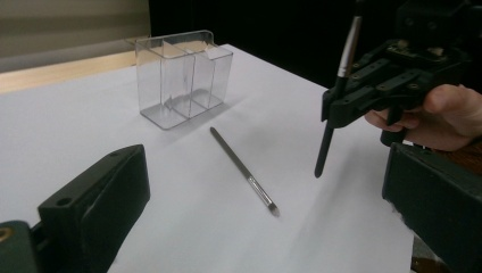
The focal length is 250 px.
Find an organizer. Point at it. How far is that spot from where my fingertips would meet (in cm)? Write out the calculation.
Where the fingertips would meet: pixel (262, 153), depth ≈ 11.4 cm
Organizer: pixel (183, 63), depth ≈ 28.9 cm
Forward = object depth - fingertip depth = 28.9 - 11.4 = 17.5 cm
Right of the fingertips ≈ -7.7 cm
Down from the fingertips ≈ -9.4 cm
Distance = √(forward² + right² + down²) = √(17.5² + (-7.7)² + (-9.4)²) = 21.3 cm
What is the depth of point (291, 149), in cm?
35.3
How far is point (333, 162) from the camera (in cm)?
34.9
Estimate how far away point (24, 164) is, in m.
0.24
